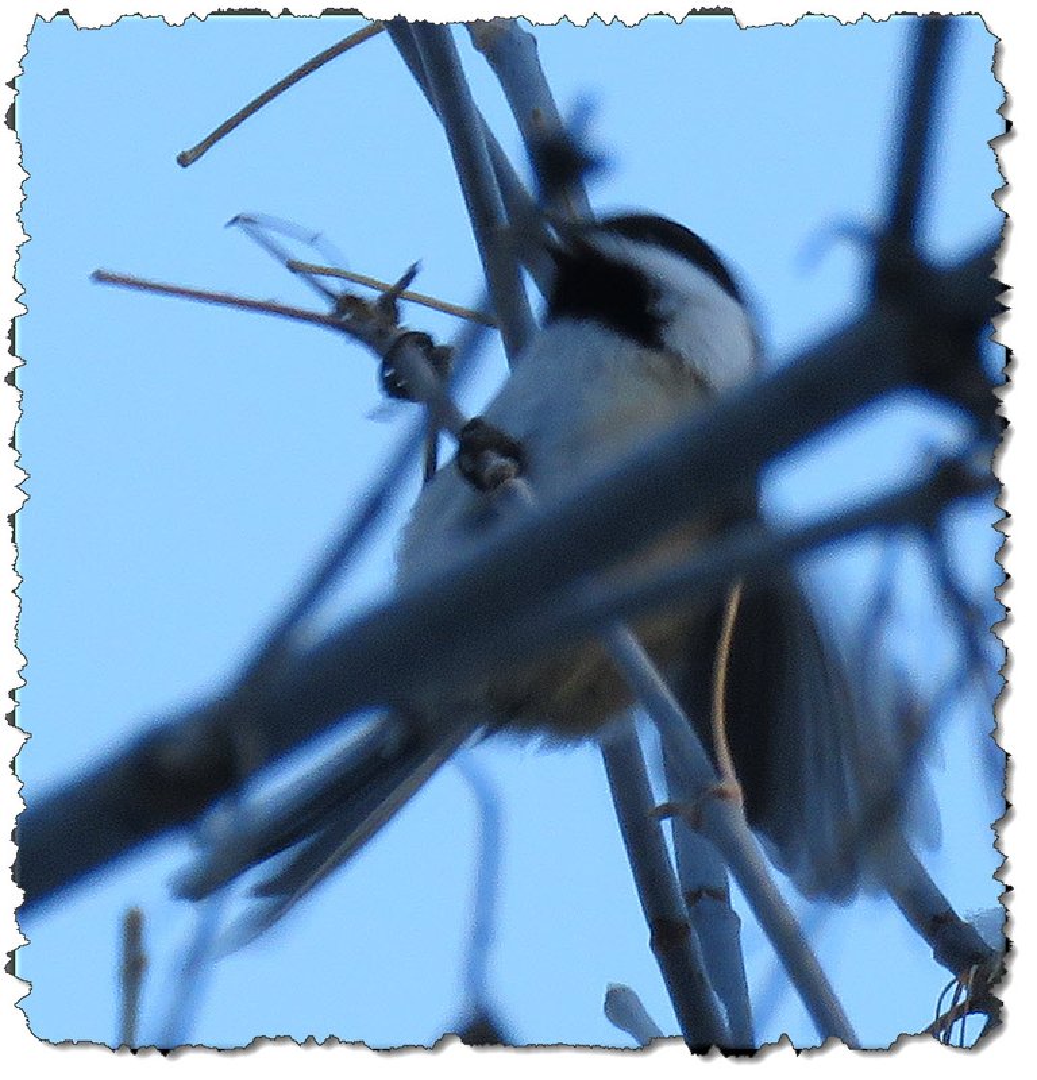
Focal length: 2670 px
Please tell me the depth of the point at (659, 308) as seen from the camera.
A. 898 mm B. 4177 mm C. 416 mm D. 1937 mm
C

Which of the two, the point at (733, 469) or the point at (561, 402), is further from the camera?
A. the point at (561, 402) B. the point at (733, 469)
A

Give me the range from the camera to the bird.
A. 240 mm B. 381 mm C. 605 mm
B

